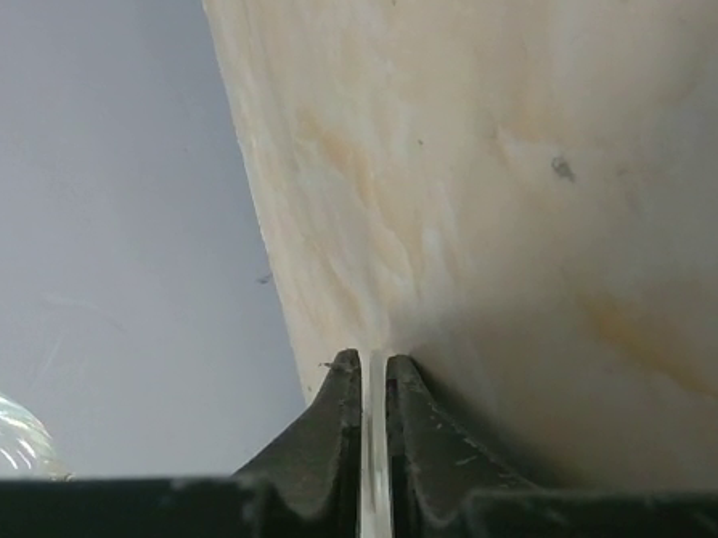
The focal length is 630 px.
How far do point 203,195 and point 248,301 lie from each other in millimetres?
83

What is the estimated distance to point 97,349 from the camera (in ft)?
1.307

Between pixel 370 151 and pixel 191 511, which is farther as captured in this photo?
pixel 370 151

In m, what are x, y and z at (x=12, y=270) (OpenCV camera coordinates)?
(-0.193, 0.001, 0.354)

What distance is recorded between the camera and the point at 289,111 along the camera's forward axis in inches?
7.15

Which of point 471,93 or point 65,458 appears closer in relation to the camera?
point 471,93

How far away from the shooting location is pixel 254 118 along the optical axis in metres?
0.240

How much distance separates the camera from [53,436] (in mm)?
418

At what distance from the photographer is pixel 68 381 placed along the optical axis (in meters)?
0.402

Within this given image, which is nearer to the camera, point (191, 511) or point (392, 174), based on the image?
point (191, 511)

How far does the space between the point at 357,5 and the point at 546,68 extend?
5.4cm

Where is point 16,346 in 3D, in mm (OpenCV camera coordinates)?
(-204, 46, 377)

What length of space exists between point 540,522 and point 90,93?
34.1 cm

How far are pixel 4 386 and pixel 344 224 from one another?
32.1 centimetres

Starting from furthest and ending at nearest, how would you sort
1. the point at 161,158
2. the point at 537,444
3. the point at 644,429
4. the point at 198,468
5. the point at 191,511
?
the point at 198,468, the point at 161,158, the point at 537,444, the point at 644,429, the point at 191,511

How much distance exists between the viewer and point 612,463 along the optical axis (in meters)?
0.075

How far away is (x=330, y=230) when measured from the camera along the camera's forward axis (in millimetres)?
181

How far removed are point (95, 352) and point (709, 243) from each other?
0.404 metres

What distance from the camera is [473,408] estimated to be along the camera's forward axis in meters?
0.116

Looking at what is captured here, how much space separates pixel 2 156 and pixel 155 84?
0.278 feet

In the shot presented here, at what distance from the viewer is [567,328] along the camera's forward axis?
0.076 metres

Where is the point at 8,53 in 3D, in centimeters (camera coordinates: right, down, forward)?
(-16.5, -10.1, 30.2)

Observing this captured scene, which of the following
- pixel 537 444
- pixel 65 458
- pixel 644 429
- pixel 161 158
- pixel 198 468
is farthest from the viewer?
pixel 198 468
